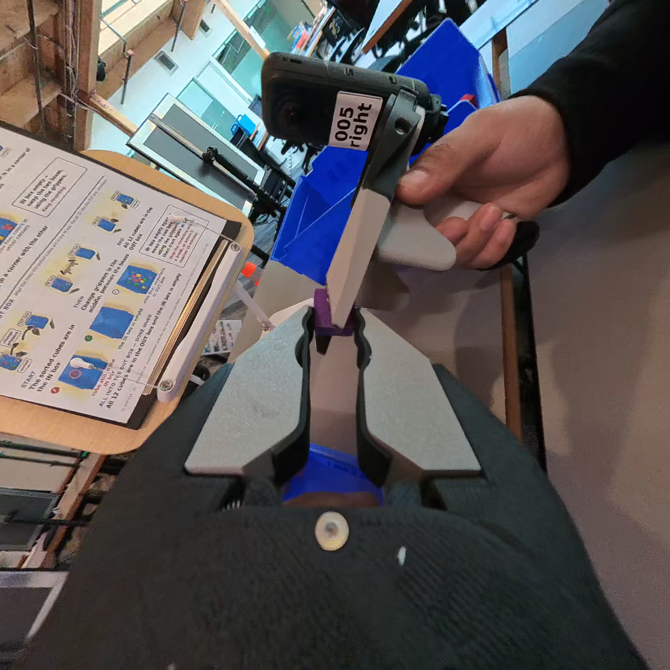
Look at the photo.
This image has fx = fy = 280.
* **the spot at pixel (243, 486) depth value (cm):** 6
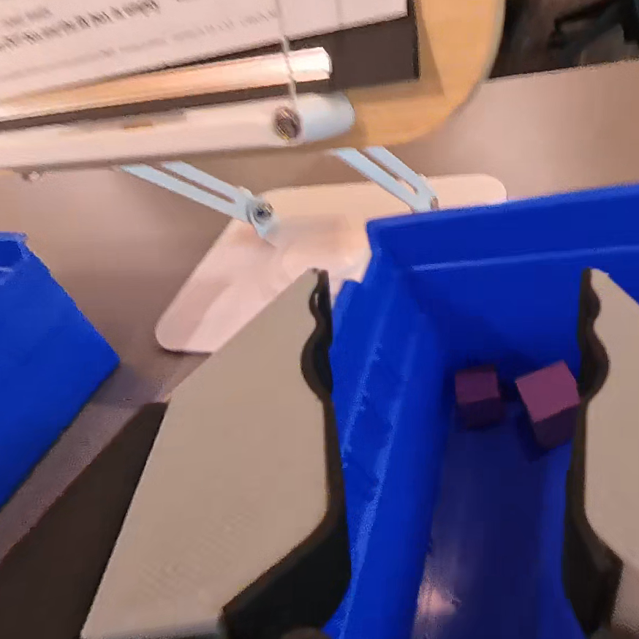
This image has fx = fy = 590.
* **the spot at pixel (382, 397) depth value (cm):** 23
